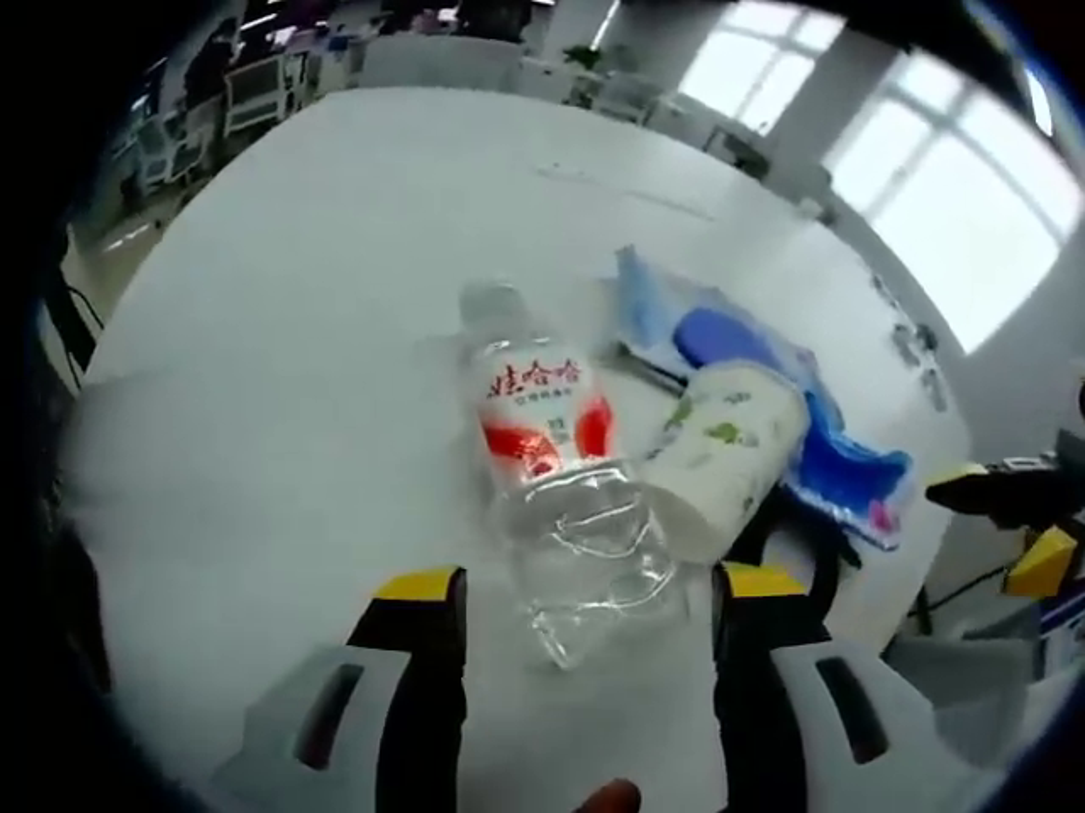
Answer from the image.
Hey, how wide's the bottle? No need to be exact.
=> 44 mm wide.
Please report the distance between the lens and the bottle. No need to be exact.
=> Its depth is about 117 mm.
